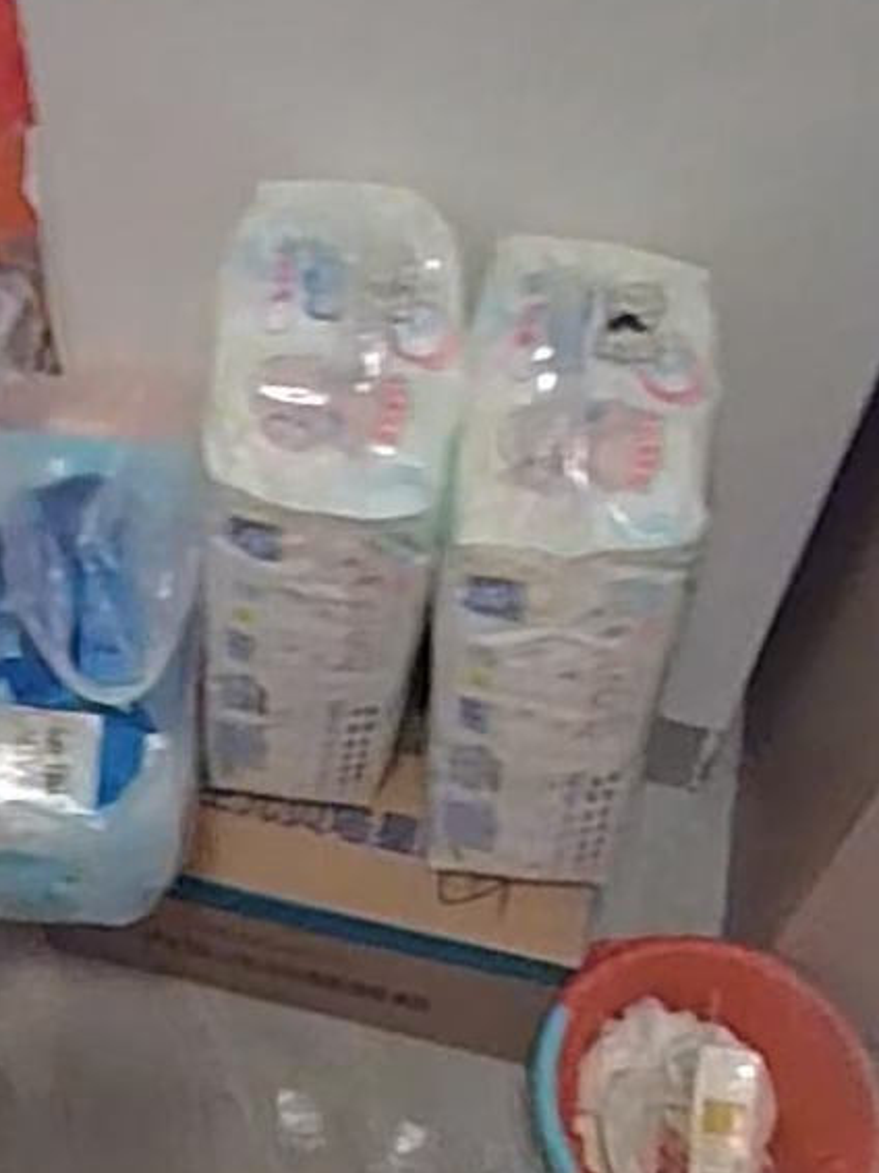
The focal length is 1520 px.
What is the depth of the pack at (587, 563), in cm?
94.0
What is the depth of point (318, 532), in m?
0.903
